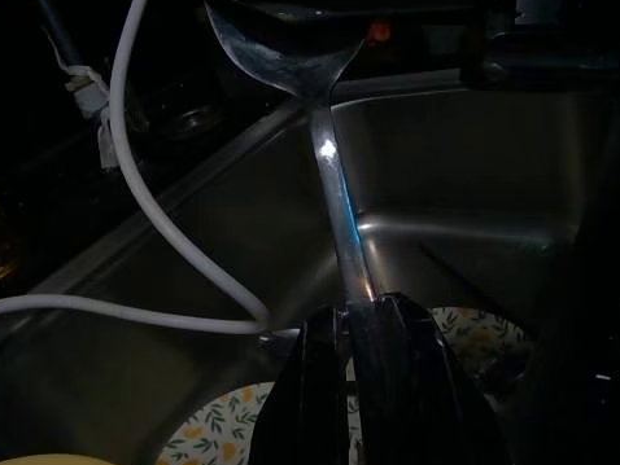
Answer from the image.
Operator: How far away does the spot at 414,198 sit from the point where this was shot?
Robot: It's about 0.659 metres away.
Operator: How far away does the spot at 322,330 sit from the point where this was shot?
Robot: It's about 0.097 metres away.
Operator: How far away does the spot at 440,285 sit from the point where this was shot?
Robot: It's about 0.590 metres away.
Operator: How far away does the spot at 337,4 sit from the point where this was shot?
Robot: It's about 0.122 metres away.
